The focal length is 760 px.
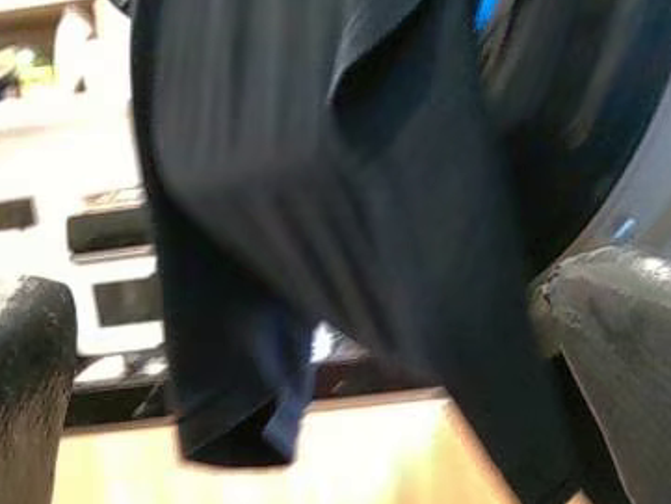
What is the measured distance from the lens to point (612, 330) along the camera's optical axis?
91mm

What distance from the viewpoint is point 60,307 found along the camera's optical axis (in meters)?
0.084

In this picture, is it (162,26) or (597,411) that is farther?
(162,26)

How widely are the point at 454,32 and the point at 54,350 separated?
243mm

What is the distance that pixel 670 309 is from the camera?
0.079 metres

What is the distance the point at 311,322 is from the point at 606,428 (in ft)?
1.644

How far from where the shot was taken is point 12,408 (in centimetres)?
6.7

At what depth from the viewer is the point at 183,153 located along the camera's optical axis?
496mm

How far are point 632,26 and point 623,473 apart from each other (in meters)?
0.231

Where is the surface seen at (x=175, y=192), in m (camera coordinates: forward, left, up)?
(0.516, 0.112, 0.041)

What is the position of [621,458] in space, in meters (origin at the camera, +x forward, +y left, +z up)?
(0.091, -0.035, -0.025)

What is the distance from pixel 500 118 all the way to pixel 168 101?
27.6 cm

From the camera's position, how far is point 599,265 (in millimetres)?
96

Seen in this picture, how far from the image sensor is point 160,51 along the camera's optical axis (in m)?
0.500

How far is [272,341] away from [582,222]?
0.306 m

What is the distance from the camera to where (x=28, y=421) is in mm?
72

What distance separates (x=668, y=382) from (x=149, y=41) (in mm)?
481

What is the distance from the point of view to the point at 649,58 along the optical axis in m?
0.288

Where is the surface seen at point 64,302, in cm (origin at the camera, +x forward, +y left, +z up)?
(8.6, 3.2, -0.6)
